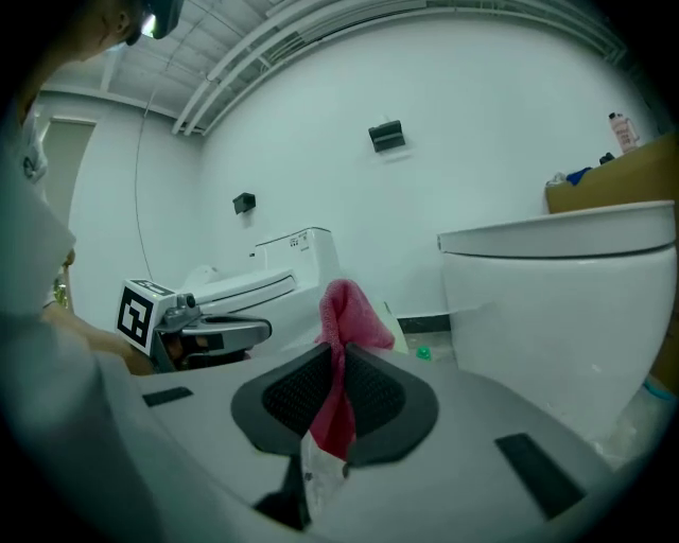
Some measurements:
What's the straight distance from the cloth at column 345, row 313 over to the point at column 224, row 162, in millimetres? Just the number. 1981
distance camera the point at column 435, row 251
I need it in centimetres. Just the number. 70.0
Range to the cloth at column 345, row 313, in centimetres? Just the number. 10.5
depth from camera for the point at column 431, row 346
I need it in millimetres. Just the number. 619
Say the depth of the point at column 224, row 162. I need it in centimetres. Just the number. 122.9
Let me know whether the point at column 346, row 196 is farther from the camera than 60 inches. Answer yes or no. No
